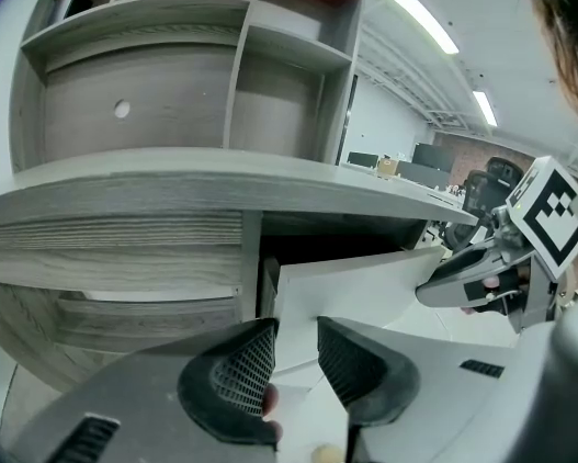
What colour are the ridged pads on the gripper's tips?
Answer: The ridged gripper pads are black.
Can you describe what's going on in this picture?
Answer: A gripper with two fingers points towards a grey wood-grain piece of furniture with open shelves above and a pale panel below its wide top. On the right is another mechanical device carrying a block with a black-and-white square pattern. Behind it is a large room with a white ceiling, a brick wall and some dark screens.
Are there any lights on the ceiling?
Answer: Yes, there are long, bright lights on the ceiling.
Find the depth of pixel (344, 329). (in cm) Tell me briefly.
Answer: Roughly 8.2 cm.
